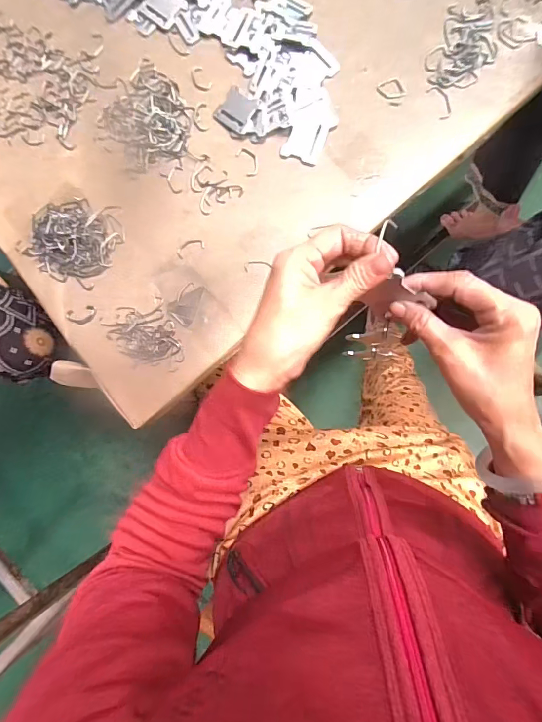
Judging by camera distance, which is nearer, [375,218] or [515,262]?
[375,218]

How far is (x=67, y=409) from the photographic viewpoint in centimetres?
127.4

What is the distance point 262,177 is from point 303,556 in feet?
1.329

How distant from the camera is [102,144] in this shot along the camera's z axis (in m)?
0.486

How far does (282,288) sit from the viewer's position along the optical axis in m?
0.250

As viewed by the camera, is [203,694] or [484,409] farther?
[484,409]

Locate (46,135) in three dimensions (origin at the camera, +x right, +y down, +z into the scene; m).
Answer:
(-0.288, -0.289, 0.500)

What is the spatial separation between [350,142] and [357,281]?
0.916 ft

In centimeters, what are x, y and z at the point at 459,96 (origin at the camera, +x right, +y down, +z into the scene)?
(21.0, -29.5, 43.6)

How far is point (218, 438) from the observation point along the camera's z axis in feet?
0.917

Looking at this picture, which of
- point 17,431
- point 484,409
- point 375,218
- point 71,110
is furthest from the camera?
point 17,431

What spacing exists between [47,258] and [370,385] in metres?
0.570

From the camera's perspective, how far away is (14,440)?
49.35 inches

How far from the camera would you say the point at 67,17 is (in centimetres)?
51.2

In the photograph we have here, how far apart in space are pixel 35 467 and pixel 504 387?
1426 mm

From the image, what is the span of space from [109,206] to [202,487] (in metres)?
0.369

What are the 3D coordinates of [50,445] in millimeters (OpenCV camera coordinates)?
(-726, 277, 1282)

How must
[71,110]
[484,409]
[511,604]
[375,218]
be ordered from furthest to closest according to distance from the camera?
[71,110] → [375,218] → [511,604] → [484,409]

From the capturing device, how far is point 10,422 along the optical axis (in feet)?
4.062

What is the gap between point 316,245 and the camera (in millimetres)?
256

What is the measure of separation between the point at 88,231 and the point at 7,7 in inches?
13.93

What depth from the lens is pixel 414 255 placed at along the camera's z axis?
109.9 centimetres

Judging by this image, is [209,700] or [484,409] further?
[484,409]
